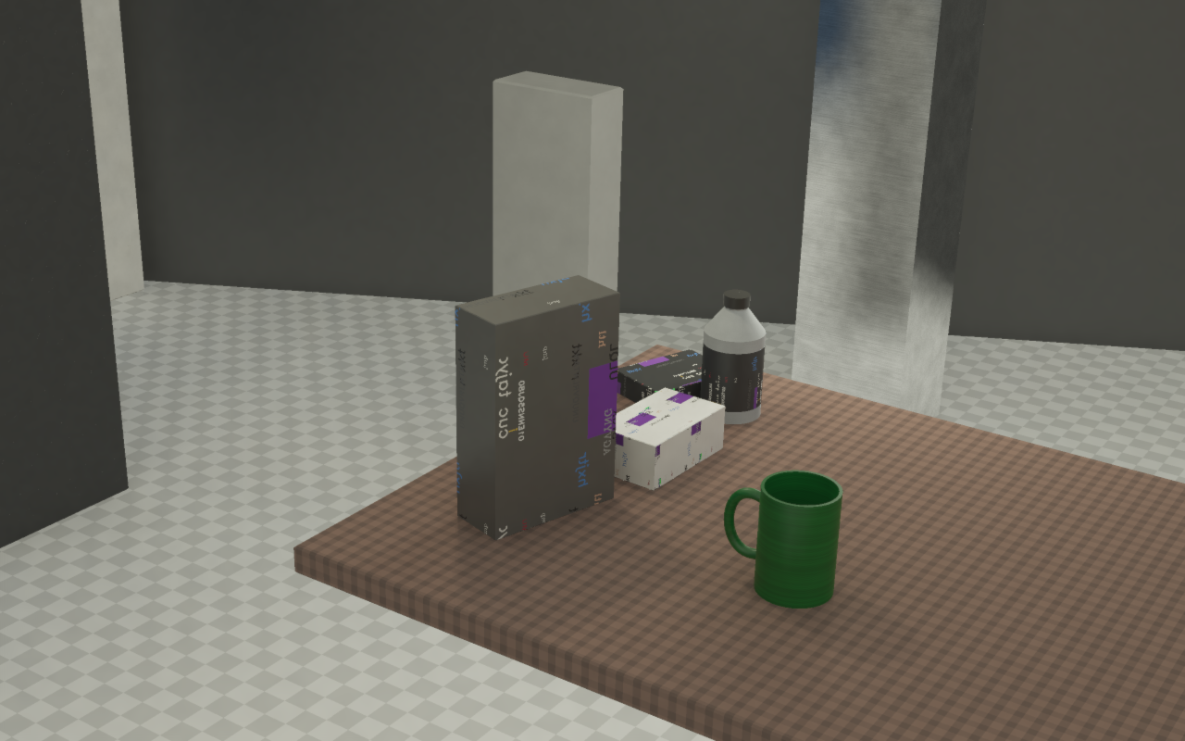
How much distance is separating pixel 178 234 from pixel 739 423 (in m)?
3.281

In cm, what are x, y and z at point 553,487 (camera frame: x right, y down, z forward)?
(-3.9, 11.5, 158.9)

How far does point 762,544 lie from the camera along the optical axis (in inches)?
57.37

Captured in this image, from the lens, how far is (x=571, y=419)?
1576mm

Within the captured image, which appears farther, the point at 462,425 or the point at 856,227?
the point at 856,227

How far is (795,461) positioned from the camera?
1741 mm

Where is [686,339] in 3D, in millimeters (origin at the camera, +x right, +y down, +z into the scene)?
(262, -86, 4491)

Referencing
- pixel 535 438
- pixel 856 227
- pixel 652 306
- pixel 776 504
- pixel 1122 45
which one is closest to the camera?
pixel 776 504

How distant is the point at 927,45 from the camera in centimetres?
348.1

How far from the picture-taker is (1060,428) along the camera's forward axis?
399.2cm

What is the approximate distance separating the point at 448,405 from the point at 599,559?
253.4 centimetres

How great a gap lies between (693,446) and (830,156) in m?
2.106

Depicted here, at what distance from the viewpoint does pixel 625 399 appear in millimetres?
1884

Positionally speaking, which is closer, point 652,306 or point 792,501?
point 792,501

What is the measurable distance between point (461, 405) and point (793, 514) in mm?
344

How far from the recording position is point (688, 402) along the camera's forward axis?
175.3cm

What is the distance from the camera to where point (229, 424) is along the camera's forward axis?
3900 mm
